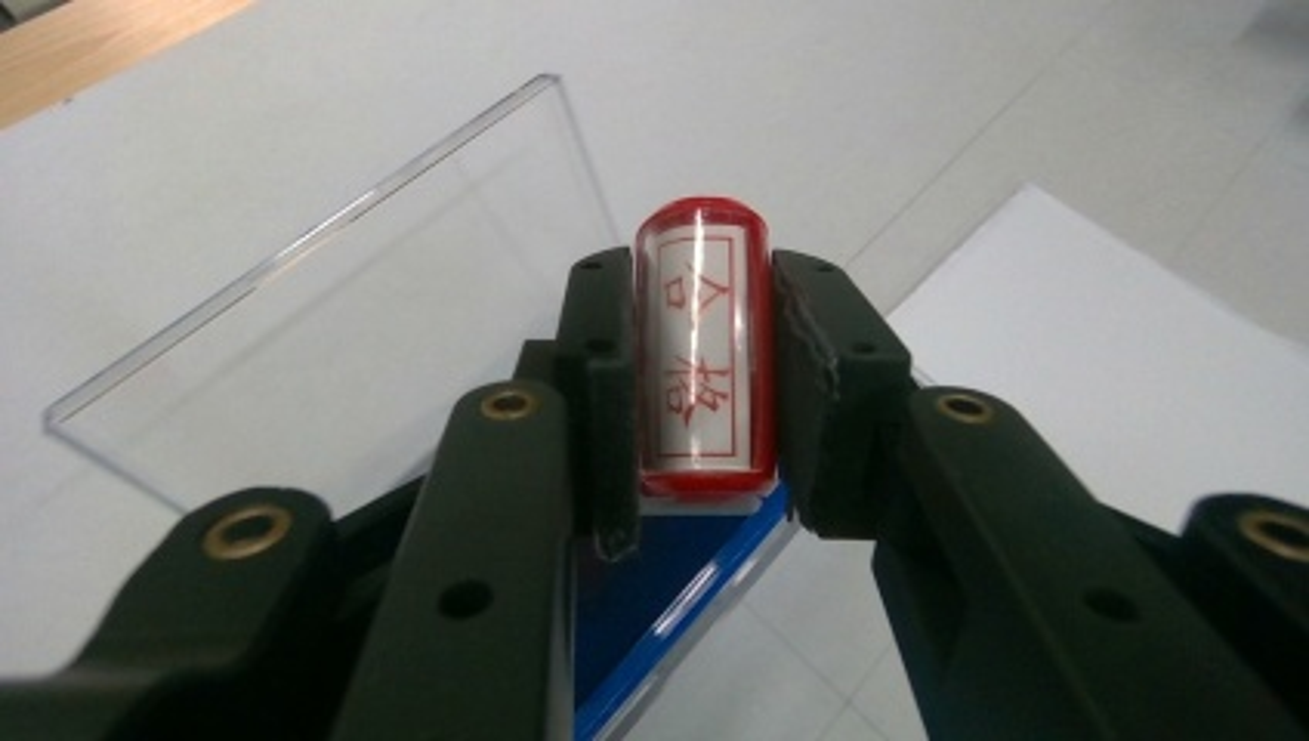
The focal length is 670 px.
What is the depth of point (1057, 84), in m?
0.307
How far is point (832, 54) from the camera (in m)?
0.313
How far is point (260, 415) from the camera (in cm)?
22.8
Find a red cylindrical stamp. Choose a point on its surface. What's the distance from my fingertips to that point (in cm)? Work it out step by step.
Where the fingertips would meet: pixel (684, 341), depth ≈ 10.8 cm
Red cylindrical stamp: pixel (702, 239), depth ≈ 10.6 cm
Forward = object depth - fingertip depth = 10.6 - 10.8 = -0.2 cm
Right of the fingertips ≈ 0.3 cm
Down from the fingertips ≈ -1.6 cm
Straight-line distance = √(forward² + right² + down²) = √((-0.2)² + 0.3² + (-1.6)²) = 1.6 cm
